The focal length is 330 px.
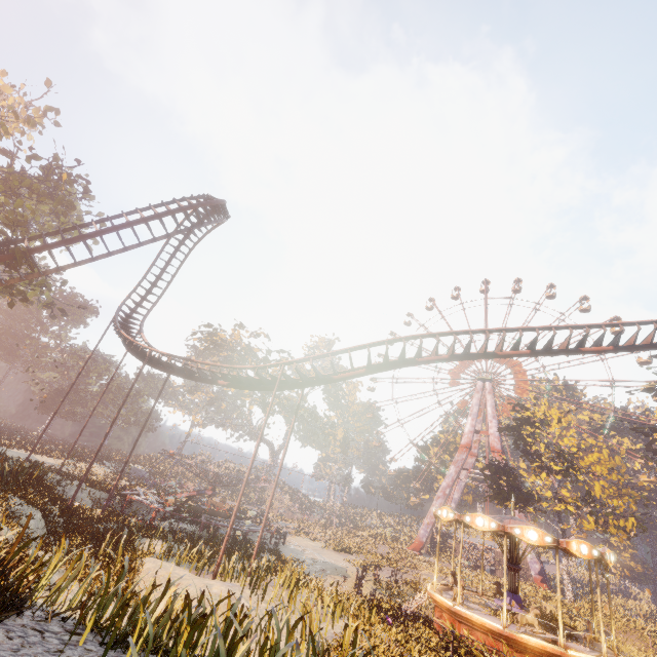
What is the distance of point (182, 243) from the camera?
1265 inches

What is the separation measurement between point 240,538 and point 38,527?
10778 millimetres

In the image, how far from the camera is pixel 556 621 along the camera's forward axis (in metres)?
16.6

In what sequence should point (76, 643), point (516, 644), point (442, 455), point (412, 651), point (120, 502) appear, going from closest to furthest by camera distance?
1. point (76, 643)
2. point (412, 651)
3. point (516, 644)
4. point (120, 502)
5. point (442, 455)

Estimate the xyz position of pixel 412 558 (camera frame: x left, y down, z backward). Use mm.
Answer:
(-9368, 25804, -36781)

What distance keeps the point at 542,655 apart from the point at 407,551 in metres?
30.5

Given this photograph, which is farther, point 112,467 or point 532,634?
point 112,467

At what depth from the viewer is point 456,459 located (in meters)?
49.3

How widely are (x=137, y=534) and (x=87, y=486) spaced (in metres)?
9.88

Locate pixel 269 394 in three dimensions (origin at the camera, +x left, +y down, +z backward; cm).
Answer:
(1145, 1284, -6372)

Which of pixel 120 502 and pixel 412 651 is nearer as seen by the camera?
pixel 412 651

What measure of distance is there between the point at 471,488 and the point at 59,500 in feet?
203

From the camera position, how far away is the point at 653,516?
2112 inches

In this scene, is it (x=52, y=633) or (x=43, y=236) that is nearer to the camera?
(x=52, y=633)

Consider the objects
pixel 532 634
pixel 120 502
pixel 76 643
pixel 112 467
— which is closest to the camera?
pixel 76 643

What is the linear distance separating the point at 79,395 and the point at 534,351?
66083mm

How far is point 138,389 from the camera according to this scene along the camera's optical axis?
74.0 metres

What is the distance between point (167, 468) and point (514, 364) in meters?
58.2

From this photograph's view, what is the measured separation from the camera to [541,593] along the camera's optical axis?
2952 cm

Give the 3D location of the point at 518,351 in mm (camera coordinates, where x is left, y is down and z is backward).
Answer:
(-10217, 1239, -17625)

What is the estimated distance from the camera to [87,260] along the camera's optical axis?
64.8ft

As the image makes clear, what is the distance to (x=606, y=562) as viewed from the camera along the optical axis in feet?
45.9

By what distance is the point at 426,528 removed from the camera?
4606 cm
